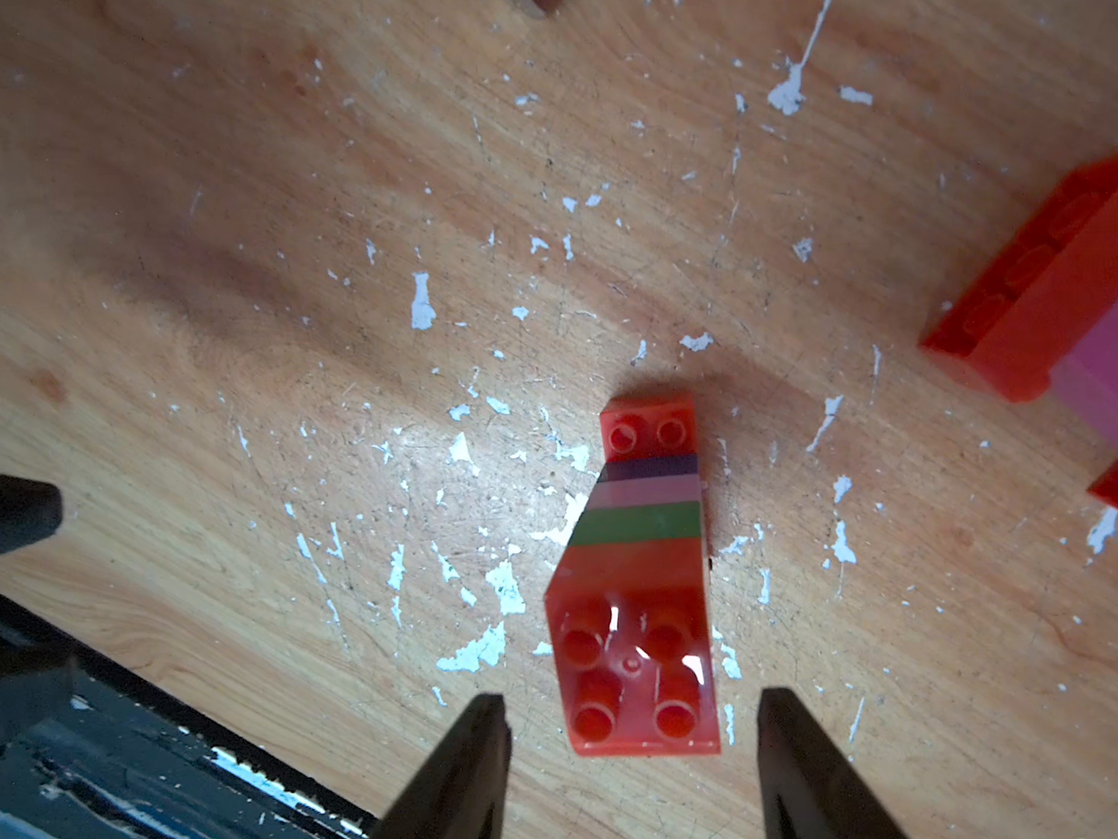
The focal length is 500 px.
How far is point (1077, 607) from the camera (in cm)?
18.5
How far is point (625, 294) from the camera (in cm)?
17.8
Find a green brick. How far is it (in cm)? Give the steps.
Pixel: (645, 522)
Endpoints: (575, 529), (699, 518)
Size in the image = √((699 - 575)² + (529 - 518)²) = 124 px
Real size ≈ 3.3 cm
Distance from the camera = focal length · real size / size in the image = 500 · 3.3 / 124 = 13.3 cm
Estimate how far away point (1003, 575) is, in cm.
18.6
